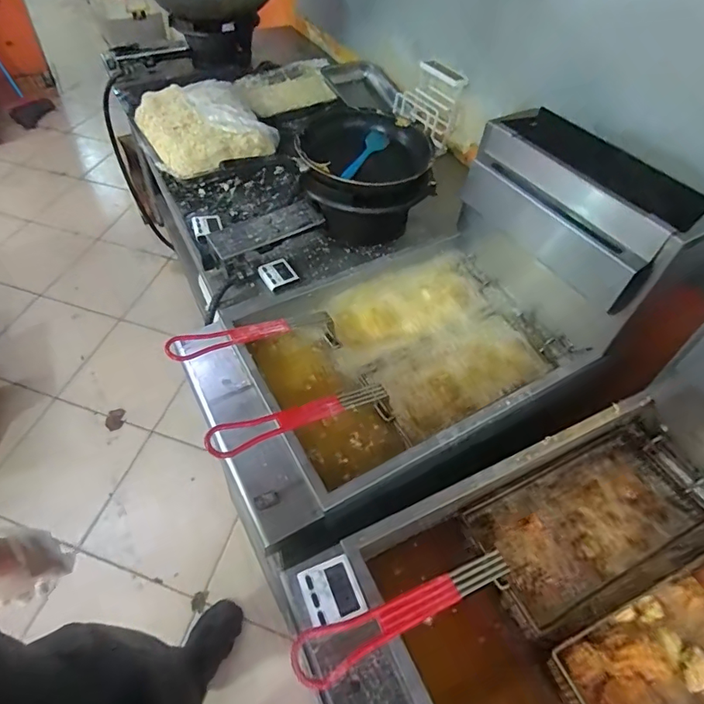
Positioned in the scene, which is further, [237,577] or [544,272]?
[237,577]

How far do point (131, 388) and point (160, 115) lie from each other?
979 millimetres

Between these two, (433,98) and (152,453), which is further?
(152,453)

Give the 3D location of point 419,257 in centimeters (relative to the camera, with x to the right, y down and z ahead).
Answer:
(14.3, -20.4, 103.0)

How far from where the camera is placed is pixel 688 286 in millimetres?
866

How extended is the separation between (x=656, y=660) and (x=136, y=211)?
2.46 m

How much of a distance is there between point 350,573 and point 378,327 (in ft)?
1.45

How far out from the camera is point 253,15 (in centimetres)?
148.6

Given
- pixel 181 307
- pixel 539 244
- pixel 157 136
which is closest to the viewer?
pixel 539 244

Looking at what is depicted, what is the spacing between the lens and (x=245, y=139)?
119.1 cm

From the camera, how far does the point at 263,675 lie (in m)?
1.28

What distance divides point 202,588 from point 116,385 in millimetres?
788

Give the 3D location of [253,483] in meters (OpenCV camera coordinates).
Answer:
(-0.145, 0.186, 0.721)

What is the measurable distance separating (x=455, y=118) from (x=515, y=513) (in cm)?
100.6

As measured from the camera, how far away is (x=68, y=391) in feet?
5.65

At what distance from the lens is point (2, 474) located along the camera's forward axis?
153.9 centimetres

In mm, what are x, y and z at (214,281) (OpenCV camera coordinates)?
(-300, -158, 1032)

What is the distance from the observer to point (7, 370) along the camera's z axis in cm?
174.2

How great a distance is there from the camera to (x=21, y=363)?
1.78 meters

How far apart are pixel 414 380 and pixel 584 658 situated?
0.43m

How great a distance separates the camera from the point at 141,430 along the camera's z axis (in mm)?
1658

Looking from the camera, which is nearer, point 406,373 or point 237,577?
point 406,373

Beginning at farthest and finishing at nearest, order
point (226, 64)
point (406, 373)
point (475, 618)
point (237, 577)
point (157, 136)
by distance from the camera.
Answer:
point (226, 64) > point (237, 577) > point (157, 136) > point (406, 373) > point (475, 618)
